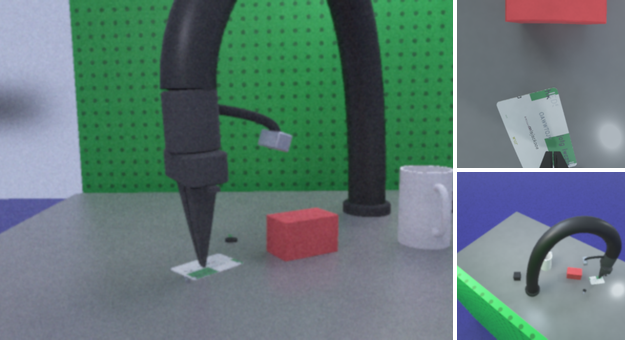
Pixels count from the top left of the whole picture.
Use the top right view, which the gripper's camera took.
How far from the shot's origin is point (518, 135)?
17.2cm

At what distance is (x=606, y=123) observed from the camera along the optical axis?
0.166 m

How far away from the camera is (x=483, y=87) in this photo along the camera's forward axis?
161mm

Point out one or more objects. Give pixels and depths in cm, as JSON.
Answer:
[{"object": "card", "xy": [537, 128], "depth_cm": 16.9}]

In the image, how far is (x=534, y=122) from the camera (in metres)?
0.167

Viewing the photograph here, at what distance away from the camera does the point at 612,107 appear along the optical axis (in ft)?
0.528

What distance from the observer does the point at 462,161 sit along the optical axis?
0.187 m
